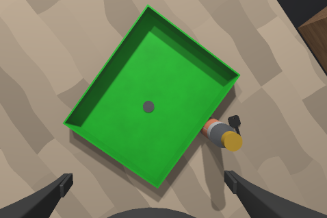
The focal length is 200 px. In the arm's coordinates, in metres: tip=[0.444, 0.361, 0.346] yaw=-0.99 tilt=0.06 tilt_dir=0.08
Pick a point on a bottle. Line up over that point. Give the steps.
Bottle: at (221, 135)
Spot straight below the gripper: (144, 115)
Offset right in the picture ≈ 0.128 m
Offset up in the picture ≈ -0.020 m
Picture right, in the arm's axes = (cos(yaw), sin(yaw)) = (cos(-0.99), sin(-0.99)) = (0.549, -0.836)
Picture up, in the arm's axes = (-sin(yaw), cos(yaw)) = (0.836, 0.549)
Move = offset right × picture right + offset up × picture up = 0.128 × (0.549, -0.836) + (-0.020) × (0.836, 0.549) = (0.054, -0.118) m
Goal = tip + move = (0.444, 0.361) + (0.054, -0.118) = (0.498, 0.243) m
Distance to move = √(0.054² + (-0.118)²) = 0.130 m
Lined up before the move (within 0.02 m)? 0.130 ≥ 0.02, so no
